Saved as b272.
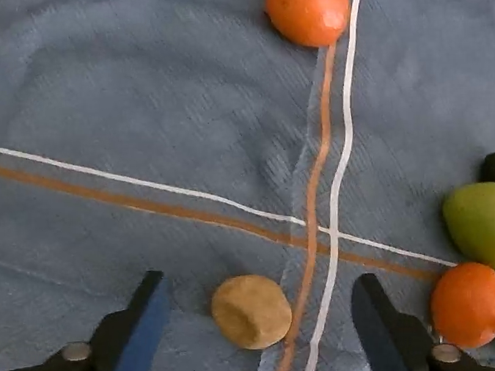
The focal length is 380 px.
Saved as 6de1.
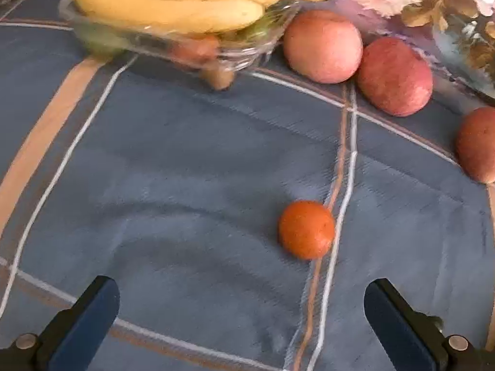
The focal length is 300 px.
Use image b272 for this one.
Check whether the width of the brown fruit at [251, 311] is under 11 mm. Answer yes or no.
no
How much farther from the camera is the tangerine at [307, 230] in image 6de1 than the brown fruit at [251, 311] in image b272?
57 mm
